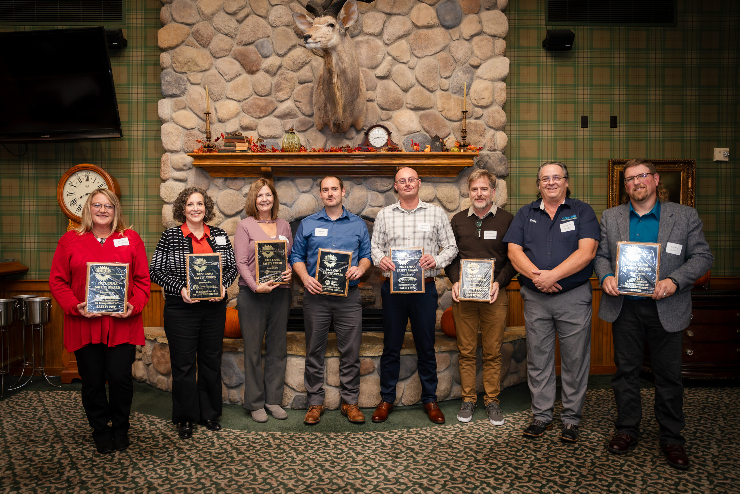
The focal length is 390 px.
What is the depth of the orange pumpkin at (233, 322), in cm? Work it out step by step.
Edge pixels: (232, 307), (232, 338)
Real size ≈ 26.7 cm
Apparent size = 338 − 307 = 31 px
Depth = focal length × real size ÷ apparent size = 390 × 26.7 ÷ 31 = 335.9 cm
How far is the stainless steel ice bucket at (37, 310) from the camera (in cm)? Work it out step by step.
Edge pixels: (37, 296), (37, 324)
Real size ≈ 25.0 cm
Apparent size = 324 − 296 = 28 px
Depth = focal length × real size ÷ apparent size = 390 × 25.0 ÷ 28 = 348.2 cm
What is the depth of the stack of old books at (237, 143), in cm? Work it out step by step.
Edge pixels: (223, 143), (248, 143)
Real size ≈ 22.5 cm
Apparent size = 248 − 223 = 25 px
Depth = focal length × real size ÷ apparent size = 390 × 22.5 ÷ 25 = 351.0 cm
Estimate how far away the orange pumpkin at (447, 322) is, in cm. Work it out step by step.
Edge pixels: (449, 306), (454, 338)
Real size ≈ 27.9 cm
Apparent size = √((454 − 449)² + (338 − 306)²) = 32 px
Depth = focal length × real size ÷ apparent size = 390 × 27.9 ÷ 32 = 340.0 cm
